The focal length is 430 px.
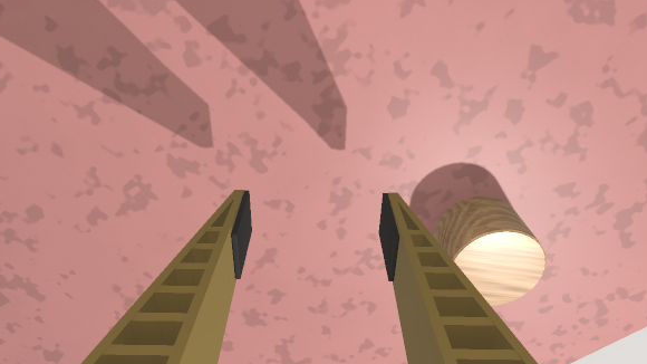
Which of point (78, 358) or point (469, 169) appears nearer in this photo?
point (469, 169)

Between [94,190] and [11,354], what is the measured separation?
0.412 feet

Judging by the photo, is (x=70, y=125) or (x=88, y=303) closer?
(x=70, y=125)

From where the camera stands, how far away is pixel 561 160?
18.5cm

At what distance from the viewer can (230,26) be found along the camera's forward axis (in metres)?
0.158

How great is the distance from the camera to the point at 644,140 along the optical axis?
0.181 meters

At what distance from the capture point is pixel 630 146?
0.598ft

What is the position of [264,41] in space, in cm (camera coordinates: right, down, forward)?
(-2.2, -5.3, 16.1)

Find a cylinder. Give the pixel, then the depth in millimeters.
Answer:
[492, 248], 172 millimeters

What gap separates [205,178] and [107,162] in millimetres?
42

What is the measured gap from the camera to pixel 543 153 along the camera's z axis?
183 mm

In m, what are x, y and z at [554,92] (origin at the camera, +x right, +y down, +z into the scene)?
(0.092, -0.036, 0.171)

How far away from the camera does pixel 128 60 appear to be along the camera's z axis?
0.164 m

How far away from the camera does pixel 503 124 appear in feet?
0.581

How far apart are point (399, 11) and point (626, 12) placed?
0.273ft

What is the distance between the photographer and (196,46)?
0.530 ft

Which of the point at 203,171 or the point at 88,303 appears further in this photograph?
the point at 88,303
